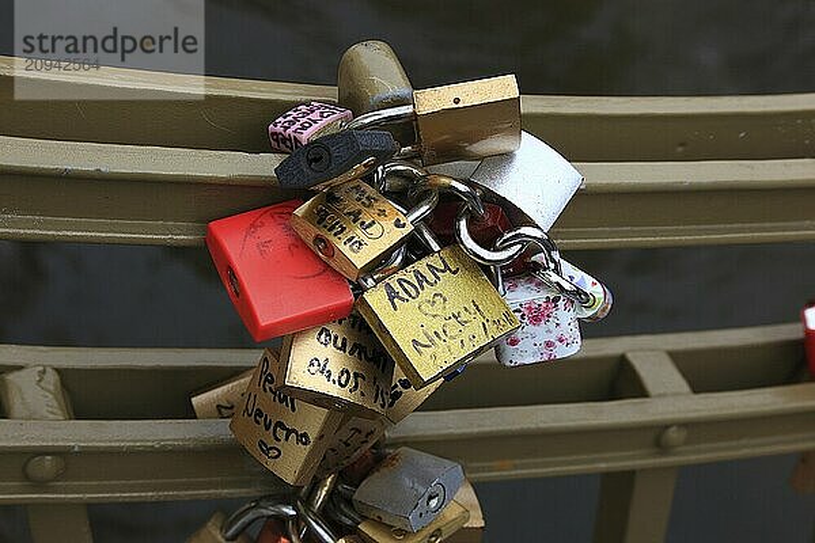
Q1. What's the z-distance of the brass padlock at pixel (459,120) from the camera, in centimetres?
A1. 70.5 centimetres

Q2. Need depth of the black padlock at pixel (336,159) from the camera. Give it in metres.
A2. 0.686 metres

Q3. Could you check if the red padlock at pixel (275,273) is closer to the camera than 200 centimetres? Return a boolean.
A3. True

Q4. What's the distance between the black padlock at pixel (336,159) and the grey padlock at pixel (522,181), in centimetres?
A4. 8.4 centimetres

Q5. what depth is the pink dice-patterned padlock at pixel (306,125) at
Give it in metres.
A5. 0.734 metres

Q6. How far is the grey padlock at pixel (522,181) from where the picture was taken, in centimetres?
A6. 72.7 centimetres

